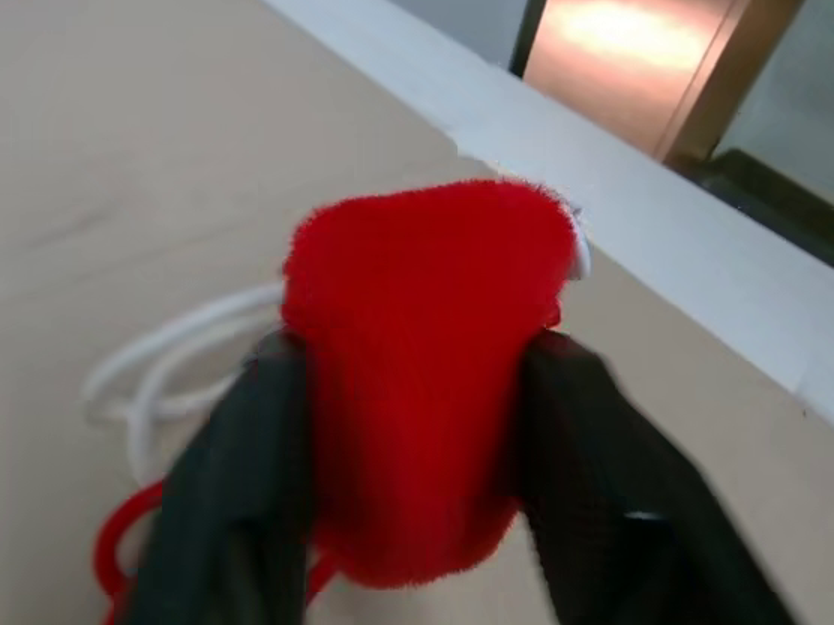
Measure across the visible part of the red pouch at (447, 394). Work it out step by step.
Physical span ≈ 5.3 cm
Edge pixels: (417, 189), (473, 566)
Span in pixels = sqrt((473 - 417)^2 + (566 - 189)^2) = 381 px
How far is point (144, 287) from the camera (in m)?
0.191
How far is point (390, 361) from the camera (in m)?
0.074
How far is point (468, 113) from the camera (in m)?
0.301
